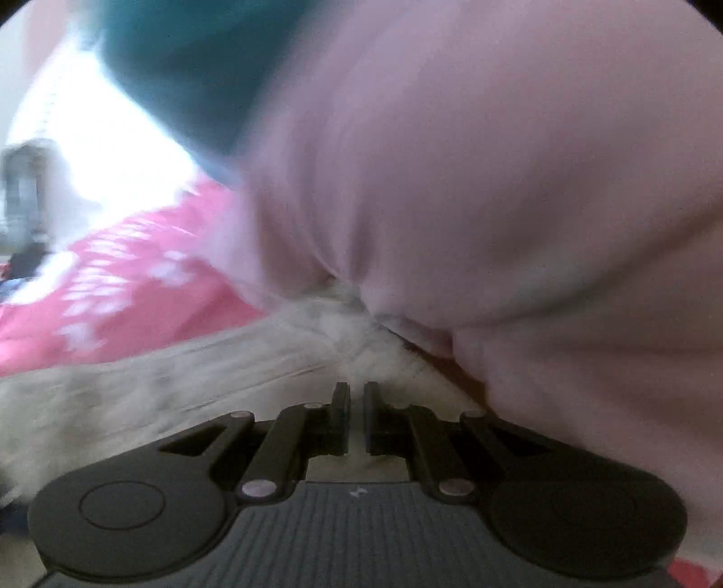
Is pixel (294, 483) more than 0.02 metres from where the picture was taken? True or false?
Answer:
true
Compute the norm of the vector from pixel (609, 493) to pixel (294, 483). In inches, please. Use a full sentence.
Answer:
Taking depth into account, pixel (609, 493) and pixel (294, 483) are 2.5 inches apart.
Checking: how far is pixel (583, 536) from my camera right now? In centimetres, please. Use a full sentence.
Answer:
The camera is separated from pixel (583, 536) by 3.7 centimetres.
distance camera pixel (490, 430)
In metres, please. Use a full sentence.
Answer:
The camera is separated from pixel (490, 430) by 0.077 metres.
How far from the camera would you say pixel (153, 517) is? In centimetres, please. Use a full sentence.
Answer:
The camera sees pixel (153, 517) at a depth of 4.3 centimetres.
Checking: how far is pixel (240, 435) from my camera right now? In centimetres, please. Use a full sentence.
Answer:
Pixel (240, 435) appears at a camera distance of 7.6 centimetres.
